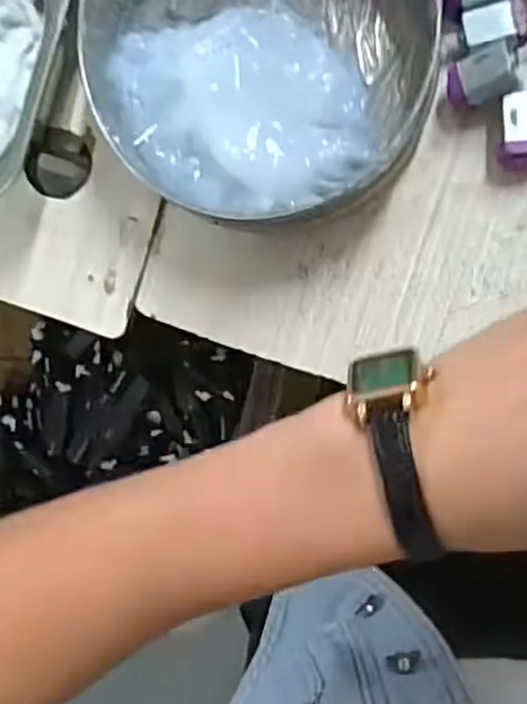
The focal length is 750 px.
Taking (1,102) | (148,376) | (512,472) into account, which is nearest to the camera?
(512,472)

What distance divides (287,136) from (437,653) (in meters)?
0.24

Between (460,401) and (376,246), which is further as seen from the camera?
(376,246)

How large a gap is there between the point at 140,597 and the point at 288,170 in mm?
185

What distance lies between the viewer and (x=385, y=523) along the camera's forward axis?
201 mm

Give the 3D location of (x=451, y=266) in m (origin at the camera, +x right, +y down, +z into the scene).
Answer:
(0.081, -0.036, 0.317)

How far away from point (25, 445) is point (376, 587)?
472mm

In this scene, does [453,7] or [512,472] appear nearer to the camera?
[512,472]

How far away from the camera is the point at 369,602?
0.43m

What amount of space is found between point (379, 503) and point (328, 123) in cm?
18.3

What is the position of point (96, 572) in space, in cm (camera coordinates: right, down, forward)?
(-5.2, 6.9, 23.4)

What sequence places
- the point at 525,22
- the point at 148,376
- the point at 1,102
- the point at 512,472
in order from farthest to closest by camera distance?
1. the point at 148,376
2. the point at 1,102
3. the point at 525,22
4. the point at 512,472

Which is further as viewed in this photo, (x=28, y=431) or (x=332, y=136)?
(x=28, y=431)

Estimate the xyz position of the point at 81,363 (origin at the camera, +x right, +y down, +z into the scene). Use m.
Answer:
(-0.178, 0.014, 0.766)

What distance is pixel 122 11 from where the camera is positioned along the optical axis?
0.34 meters

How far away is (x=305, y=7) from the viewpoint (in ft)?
1.10

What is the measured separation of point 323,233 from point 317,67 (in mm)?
67

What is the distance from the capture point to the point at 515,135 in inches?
11.79

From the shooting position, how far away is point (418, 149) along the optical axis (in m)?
0.32

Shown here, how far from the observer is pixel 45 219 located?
14.26 inches

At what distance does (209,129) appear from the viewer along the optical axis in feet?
1.07

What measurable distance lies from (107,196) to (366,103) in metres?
0.12

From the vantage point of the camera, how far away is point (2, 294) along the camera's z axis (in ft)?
1.21
